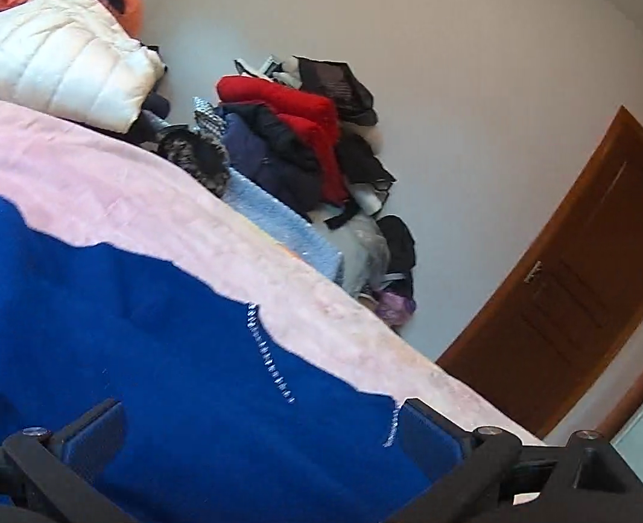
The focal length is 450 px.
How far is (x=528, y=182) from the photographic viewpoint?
7.373ft

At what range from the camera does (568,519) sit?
0.057 meters

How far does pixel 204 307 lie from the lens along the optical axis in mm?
353

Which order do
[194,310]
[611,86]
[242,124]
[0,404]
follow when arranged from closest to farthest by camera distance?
[0,404] < [194,310] < [242,124] < [611,86]

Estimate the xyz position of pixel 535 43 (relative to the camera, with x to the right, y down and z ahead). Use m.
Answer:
(1.229, -1.224, 2.119)

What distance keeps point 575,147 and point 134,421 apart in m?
2.600

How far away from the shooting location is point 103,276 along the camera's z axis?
290 mm

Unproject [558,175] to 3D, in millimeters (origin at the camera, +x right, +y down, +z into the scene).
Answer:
(1313, -486, 2218)

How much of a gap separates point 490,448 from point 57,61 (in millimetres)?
668

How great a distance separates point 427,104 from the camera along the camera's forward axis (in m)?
2.254

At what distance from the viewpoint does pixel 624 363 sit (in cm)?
222.9

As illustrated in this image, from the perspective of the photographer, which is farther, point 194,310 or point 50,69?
point 50,69

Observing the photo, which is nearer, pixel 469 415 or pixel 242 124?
pixel 469 415

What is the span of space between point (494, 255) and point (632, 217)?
3.050 feet

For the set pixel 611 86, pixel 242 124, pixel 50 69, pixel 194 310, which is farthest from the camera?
pixel 611 86

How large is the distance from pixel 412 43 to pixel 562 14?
977mm

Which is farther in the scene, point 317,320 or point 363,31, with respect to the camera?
point 363,31

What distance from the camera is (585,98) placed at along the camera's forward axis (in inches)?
83.82

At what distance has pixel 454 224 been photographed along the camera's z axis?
7.658ft

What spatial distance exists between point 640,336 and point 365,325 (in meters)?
2.480

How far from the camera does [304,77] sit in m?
1.871

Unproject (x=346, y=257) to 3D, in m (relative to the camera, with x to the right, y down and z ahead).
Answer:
(0.106, -0.017, 1.915)

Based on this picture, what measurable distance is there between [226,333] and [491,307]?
2256mm
